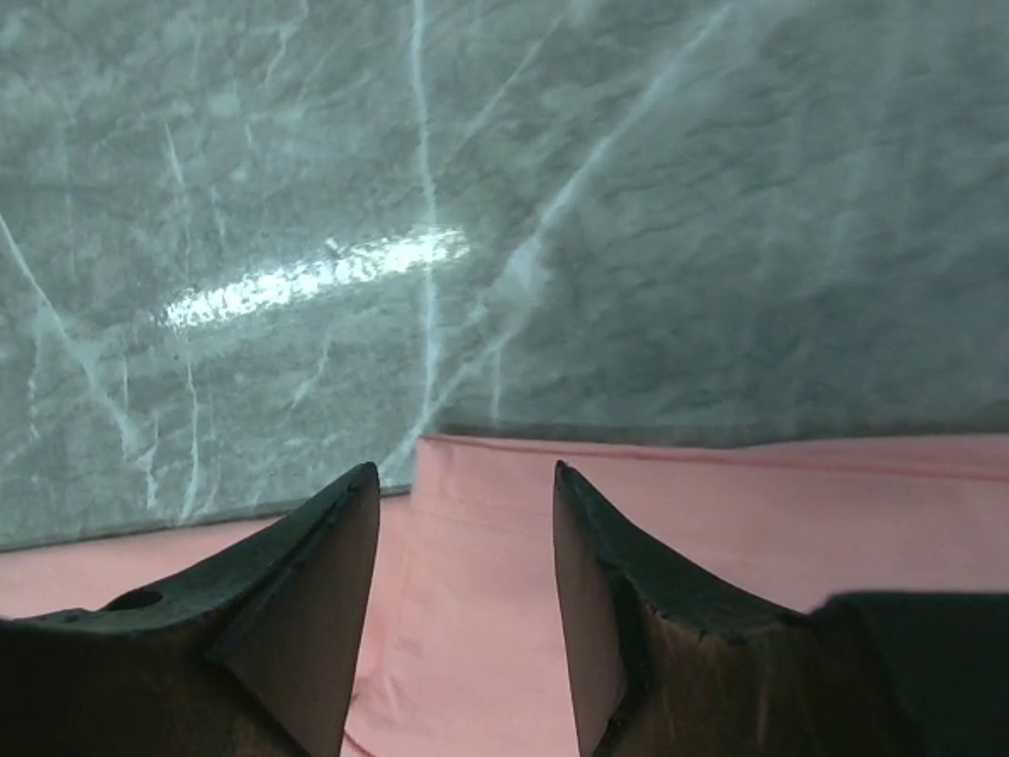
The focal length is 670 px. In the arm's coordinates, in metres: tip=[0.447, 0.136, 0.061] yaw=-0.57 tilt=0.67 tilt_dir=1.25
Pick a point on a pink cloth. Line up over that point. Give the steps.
Pink cloth: at (460, 718)
Spot straight below the gripper: (501, 427)
Gap right in the picture ≈ -0.012 m
Gap up in the picture ≈ -0.093 m
Picture right, in the arm's axes = (cos(yaw), sin(yaw)) = (cos(-0.57), sin(-0.57)) = (0.842, -0.540)
Picture up, in the arm's axes = (-sin(yaw), cos(yaw)) = (0.540, 0.842)
Move = gap right × picture right + gap up × picture up = -0.012 × (0.842, -0.540) + (-0.093) × (0.540, 0.842) = (-0.060, -0.072) m
Target = tip + move = (0.447, 0.136) + (-0.060, -0.072) = (0.387, 0.064) m
Length of the move = √((-0.060)² + (-0.072)²) = 0.094 m
Lined up before the move (within 0.02 m)? 0.094 ≥ 0.02, so no
